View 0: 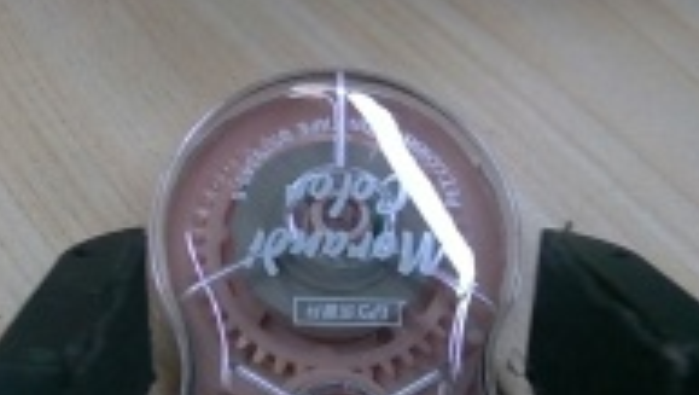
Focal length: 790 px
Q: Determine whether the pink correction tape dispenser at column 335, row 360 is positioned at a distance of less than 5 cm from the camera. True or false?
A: False
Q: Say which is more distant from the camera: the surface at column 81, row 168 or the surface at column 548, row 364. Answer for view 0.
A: The surface at column 81, row 168
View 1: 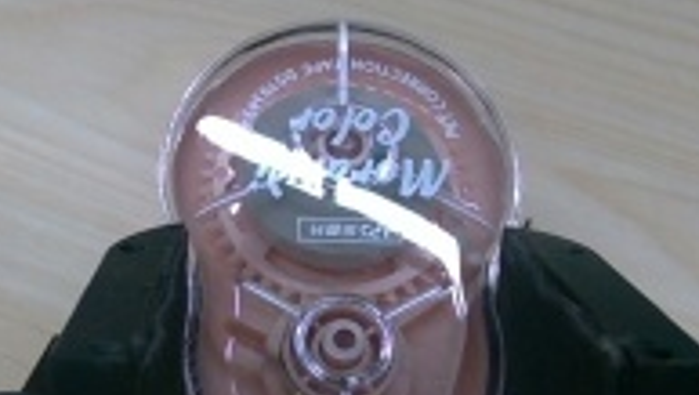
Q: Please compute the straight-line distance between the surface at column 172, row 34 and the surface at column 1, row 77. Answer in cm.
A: 4.0 cm
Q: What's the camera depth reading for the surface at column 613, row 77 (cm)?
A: 19.2 cm
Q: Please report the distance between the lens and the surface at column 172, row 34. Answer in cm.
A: 18.5 cm
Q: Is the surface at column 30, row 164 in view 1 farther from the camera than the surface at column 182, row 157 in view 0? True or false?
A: True
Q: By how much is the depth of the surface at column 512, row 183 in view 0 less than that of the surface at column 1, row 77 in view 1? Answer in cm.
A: 4.2 cm
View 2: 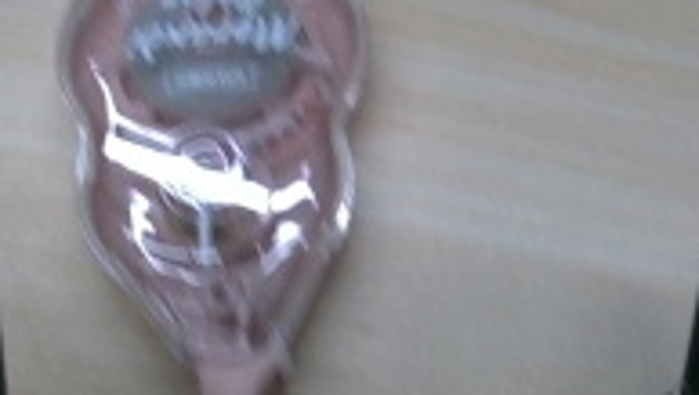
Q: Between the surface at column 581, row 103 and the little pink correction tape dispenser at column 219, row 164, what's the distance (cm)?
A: 6.4 cm
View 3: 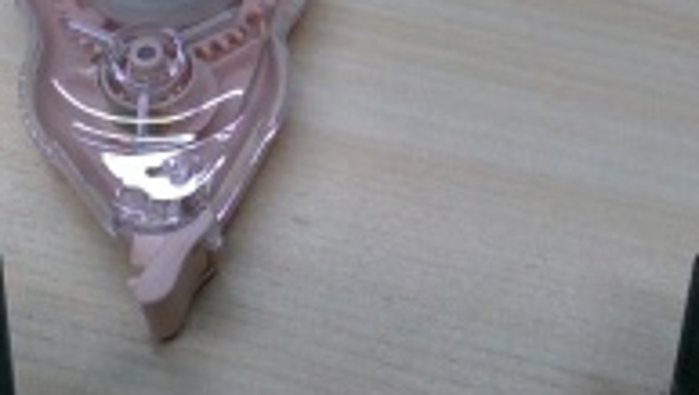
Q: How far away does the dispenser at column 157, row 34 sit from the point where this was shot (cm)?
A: 12.0 cm
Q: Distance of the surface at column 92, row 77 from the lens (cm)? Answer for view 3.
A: 11.6 cm
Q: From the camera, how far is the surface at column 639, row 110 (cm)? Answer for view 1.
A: 18.8 cm
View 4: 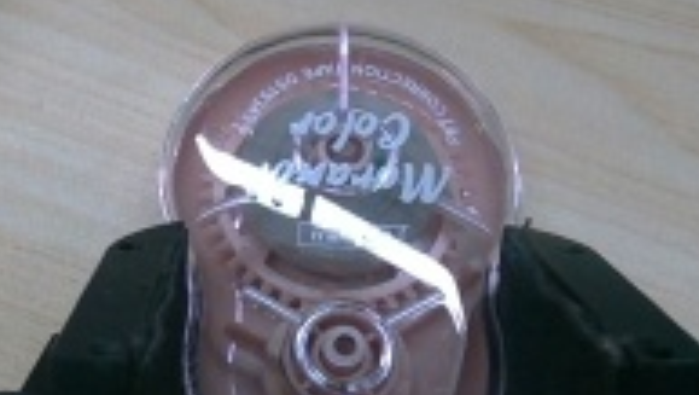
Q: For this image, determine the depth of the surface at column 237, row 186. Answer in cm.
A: 9.5 cm
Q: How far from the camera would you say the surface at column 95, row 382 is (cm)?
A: 6.5 cm
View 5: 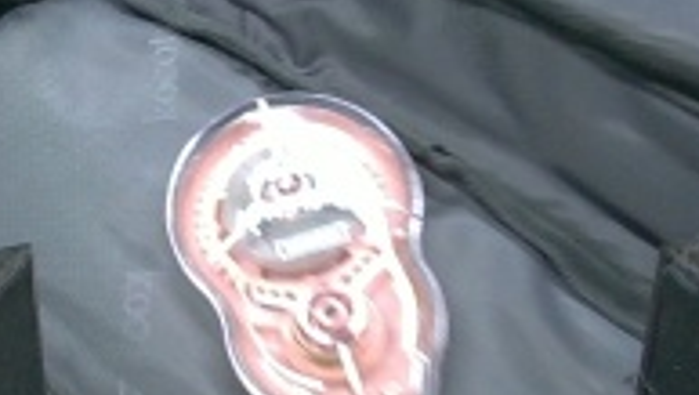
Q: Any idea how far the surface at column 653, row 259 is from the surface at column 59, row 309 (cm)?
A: 12.2 cm
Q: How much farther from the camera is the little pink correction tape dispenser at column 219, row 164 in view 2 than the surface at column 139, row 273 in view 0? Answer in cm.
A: 3.0 cm
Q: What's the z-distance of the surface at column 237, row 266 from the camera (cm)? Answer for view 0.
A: 9.9 cm
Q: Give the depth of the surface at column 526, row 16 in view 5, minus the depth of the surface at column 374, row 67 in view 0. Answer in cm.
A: 2.4 cm
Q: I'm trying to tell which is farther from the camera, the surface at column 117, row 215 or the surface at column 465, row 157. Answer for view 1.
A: The surface at column 117, row 215
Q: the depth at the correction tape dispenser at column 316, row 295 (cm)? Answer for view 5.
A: 16.6 cm
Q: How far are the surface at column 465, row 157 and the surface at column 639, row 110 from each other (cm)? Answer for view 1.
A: 10.6 cm
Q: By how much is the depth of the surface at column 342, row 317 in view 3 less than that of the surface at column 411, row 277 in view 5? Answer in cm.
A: 5.6 cm
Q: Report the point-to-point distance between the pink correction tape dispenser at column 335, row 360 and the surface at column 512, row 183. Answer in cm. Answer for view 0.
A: 4.6 cm
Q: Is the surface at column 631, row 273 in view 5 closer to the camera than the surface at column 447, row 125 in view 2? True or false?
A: False
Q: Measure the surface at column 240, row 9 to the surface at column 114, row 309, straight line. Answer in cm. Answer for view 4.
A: 8.5 cm
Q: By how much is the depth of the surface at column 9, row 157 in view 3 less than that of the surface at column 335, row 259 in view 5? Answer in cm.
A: 4.7 cm
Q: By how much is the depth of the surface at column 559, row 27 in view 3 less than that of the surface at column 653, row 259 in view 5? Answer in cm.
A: 2.2 cm
